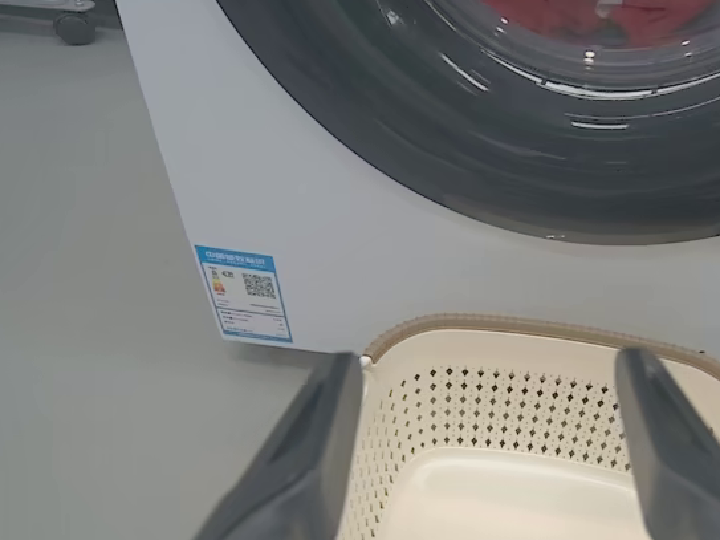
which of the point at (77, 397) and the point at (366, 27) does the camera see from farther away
point at (77, 397)
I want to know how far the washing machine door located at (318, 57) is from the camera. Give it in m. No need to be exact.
0.28
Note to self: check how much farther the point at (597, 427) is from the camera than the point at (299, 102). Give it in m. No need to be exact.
0.10
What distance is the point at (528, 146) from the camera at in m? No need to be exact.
0.30
